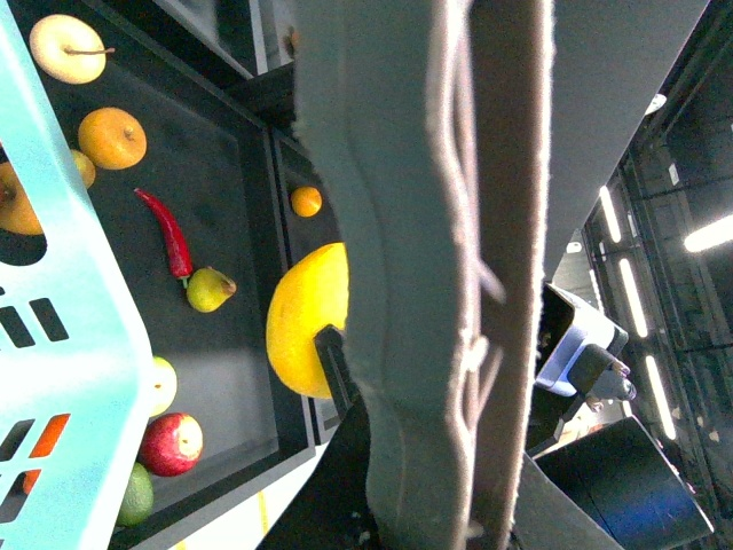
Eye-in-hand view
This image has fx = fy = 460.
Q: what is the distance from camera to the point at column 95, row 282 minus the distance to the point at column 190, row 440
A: -38.5 centimeters.
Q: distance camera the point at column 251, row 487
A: 69.9 centimeters.
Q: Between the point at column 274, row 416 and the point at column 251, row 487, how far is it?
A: 18.9 centimeters.
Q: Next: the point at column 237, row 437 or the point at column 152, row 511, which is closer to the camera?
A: The point at column 152, row 511.
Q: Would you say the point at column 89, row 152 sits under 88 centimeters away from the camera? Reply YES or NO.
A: YES.
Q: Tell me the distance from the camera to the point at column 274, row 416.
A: 87.9 centimeters.
